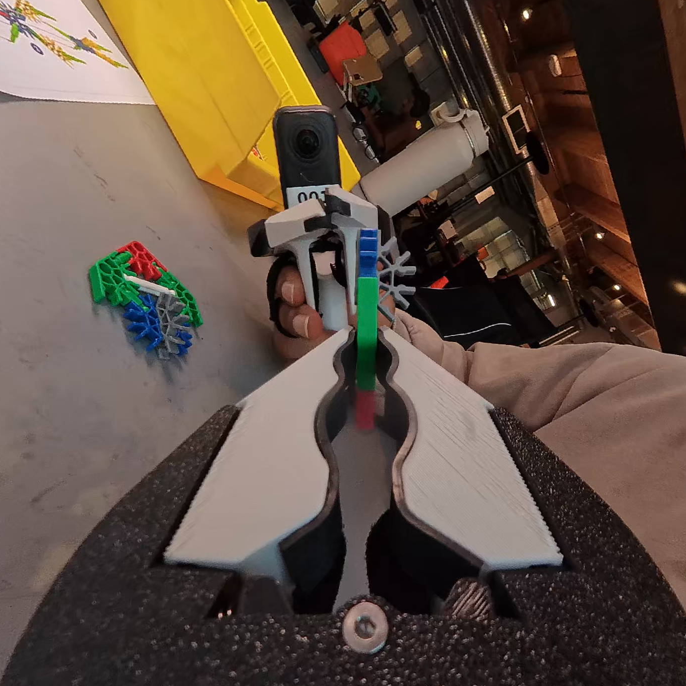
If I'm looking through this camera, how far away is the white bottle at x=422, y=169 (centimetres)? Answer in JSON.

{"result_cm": 75.3}

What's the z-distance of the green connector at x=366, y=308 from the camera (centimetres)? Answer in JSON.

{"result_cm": 12.4}

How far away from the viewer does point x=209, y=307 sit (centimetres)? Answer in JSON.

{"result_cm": 29.8}

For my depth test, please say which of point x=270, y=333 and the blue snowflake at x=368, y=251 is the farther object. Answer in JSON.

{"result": "point x=270, y=333"}

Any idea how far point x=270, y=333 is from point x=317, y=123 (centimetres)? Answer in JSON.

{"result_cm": 16.2}

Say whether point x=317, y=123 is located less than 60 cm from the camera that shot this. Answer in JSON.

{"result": true}

